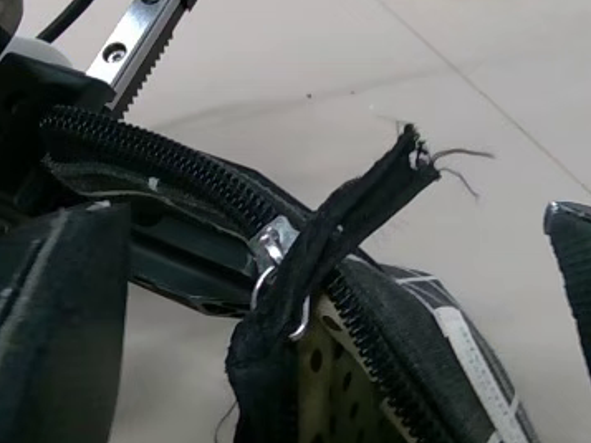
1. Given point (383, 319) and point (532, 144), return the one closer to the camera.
Point (383, 319).
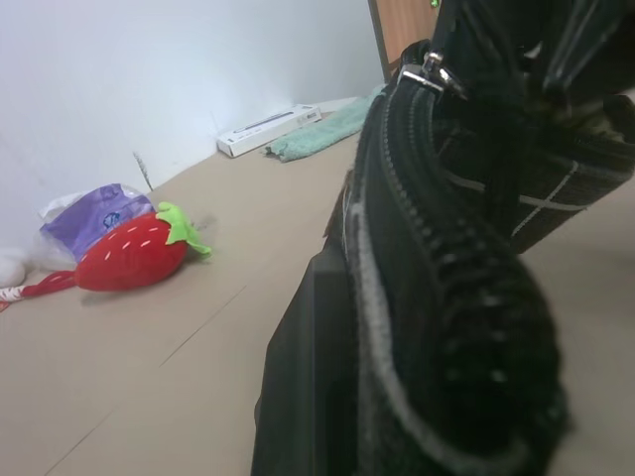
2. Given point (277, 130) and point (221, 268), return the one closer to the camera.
Point (221, 268).
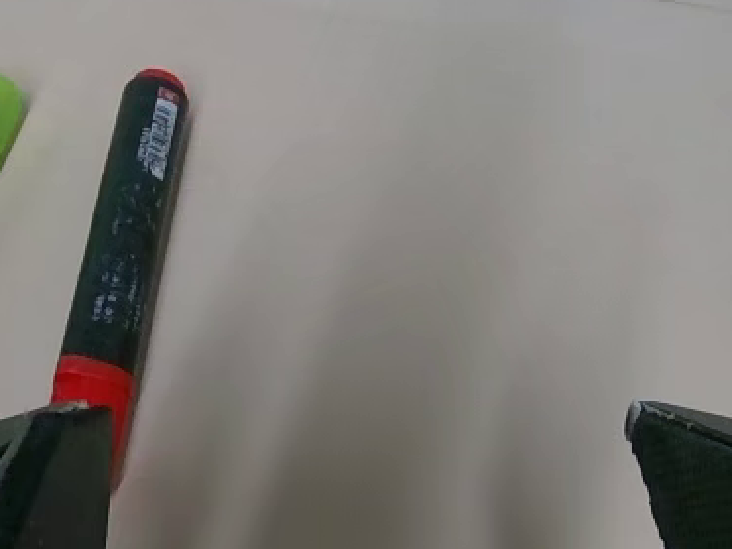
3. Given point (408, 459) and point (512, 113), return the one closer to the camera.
Point (408, 459).
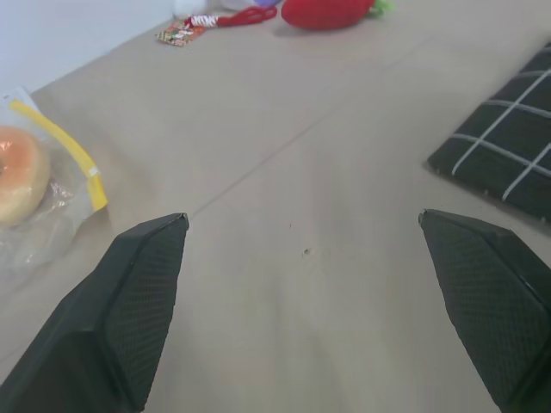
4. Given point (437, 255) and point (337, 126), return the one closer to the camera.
Point (437, 255).
